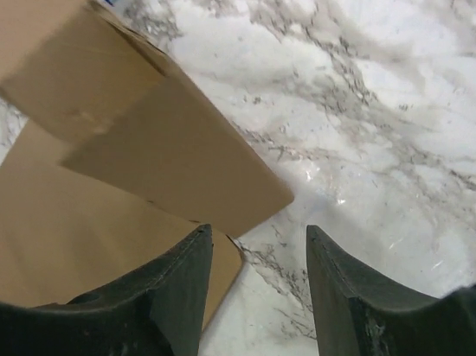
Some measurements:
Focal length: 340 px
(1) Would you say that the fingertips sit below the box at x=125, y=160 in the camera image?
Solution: yes
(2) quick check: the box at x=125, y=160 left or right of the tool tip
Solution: left
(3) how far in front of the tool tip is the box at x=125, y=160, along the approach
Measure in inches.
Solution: 1.5 in
